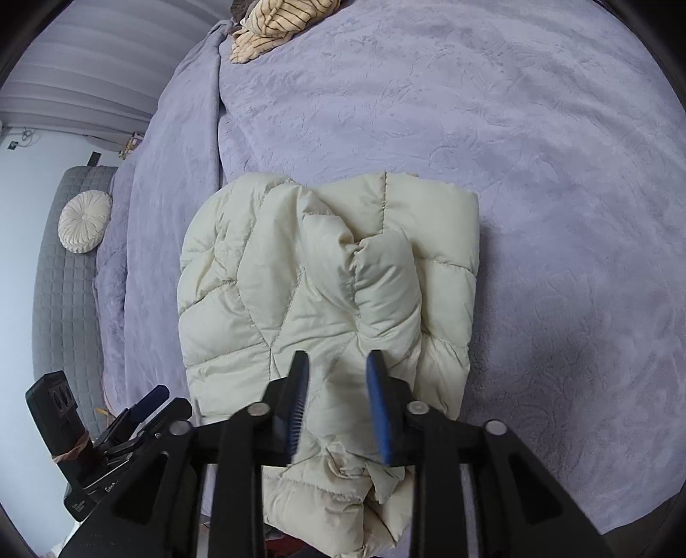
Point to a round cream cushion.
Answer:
(84, 220)

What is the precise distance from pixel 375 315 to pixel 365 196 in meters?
0.08

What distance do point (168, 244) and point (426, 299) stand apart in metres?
0.47

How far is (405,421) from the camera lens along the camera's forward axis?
7.6 cm

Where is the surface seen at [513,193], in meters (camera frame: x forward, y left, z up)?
(0.135, -0.117, 0.065)

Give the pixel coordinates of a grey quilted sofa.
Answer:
(64, 300)

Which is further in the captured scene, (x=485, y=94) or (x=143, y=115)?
(x=143, y=115)

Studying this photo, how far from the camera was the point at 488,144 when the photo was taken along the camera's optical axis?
146 millimetres

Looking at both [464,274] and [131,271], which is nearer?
[464,274]

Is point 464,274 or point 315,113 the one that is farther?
point 315,113

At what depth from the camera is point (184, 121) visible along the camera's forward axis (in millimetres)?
463

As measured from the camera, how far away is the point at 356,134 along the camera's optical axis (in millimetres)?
215

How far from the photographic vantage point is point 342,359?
0.444ft

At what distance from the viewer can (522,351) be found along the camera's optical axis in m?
0.13

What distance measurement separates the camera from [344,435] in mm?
120

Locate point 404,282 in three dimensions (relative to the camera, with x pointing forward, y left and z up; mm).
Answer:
(122, -32, 5)

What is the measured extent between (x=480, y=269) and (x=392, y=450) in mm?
126

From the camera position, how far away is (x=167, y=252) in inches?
16.26

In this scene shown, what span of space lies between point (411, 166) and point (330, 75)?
0.602ft
